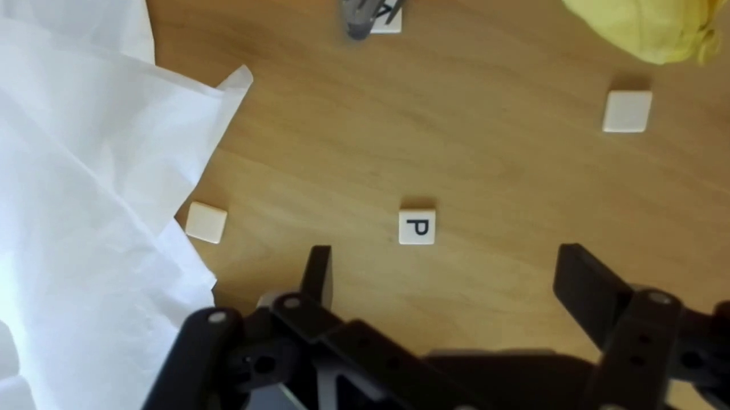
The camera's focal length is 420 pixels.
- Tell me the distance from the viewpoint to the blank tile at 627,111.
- 19.3 centimeters
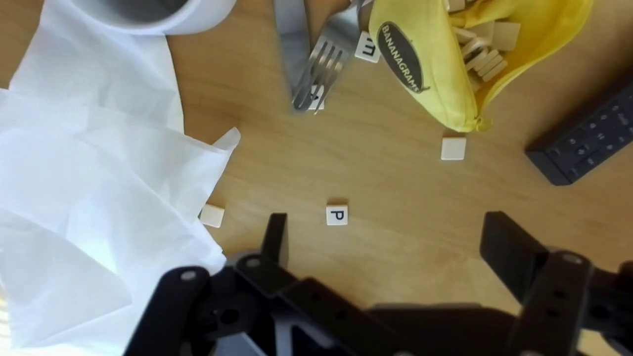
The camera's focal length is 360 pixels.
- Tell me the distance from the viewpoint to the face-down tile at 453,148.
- 29.6 centimeters
